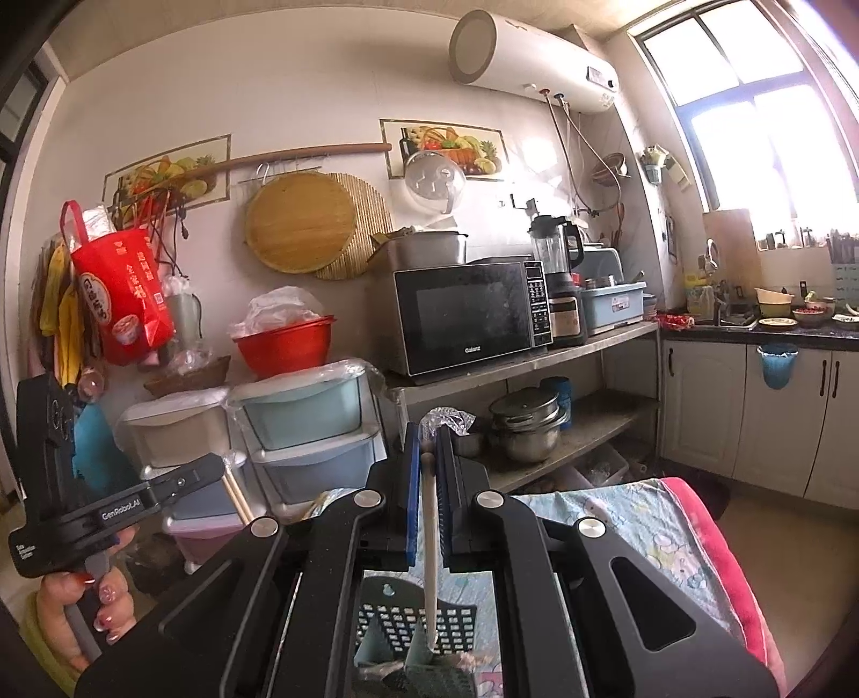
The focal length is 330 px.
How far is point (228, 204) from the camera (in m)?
0.90
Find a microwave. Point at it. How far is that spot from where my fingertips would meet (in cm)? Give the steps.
Where the fingertips would meet: pixel (429, 444), depth ≈ 12.9 cm
Microwave: pixel (436, 318), depth ≈ 81.3 cm
Ahead = object depth − fingertip depth = 81.3 − 12.9 = 68.4 cm
Right of the fingertips ≈ 2.4 cm
Down from the fingertips ≈ -12.2 cm
Total distance = √(ahead² + right² + down²) = √(68.4² + 2.4² + (-12.2)²) = 69.5 cm
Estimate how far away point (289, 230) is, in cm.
95.3
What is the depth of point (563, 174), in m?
1.40
